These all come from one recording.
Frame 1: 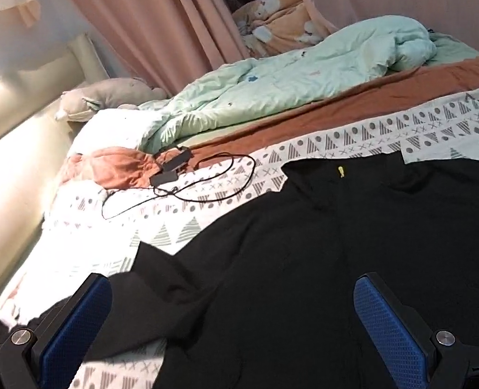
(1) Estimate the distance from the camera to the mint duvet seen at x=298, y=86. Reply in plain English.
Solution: 93.7 centimetres.
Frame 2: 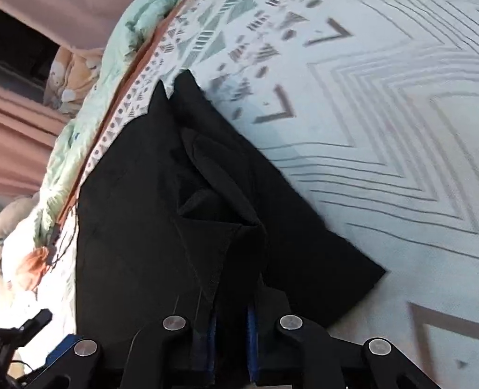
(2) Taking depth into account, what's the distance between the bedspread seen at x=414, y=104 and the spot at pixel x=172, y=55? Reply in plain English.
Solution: Somewhere around 56.2 centimetres.
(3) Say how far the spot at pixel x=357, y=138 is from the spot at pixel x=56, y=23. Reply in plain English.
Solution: Approximately 155.3 centimetres.
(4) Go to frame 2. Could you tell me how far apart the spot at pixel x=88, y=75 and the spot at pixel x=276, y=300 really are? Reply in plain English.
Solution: Approximately 164.7 centimetres.
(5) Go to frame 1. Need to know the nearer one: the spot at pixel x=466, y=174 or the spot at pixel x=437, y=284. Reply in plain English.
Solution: Pretty sure it's the spot at pixel x=437, y=284.
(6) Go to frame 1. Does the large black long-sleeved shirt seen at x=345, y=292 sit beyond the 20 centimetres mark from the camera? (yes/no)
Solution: Yes.
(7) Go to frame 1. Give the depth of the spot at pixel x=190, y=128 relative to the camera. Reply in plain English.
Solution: Approximately 105.2 centimetres.
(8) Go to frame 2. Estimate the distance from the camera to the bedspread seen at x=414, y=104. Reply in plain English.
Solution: Estimated at 13.4 centimetres.
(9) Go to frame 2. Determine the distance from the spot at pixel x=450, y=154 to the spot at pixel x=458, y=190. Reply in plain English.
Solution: Straight line: 1.9 centimetres.
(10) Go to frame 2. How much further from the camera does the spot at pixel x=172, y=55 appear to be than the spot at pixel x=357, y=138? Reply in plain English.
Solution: by 41.1 centimetres
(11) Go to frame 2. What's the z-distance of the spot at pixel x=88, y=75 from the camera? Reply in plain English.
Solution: That's 132.5 centimetres.
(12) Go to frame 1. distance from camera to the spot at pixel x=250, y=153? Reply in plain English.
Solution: Looks like 74.6 centimetres.
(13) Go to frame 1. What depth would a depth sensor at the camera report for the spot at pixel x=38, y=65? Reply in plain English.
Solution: 112.1 centimetres.
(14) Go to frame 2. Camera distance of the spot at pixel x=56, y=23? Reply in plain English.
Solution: 104.1 centimetres from the camera.
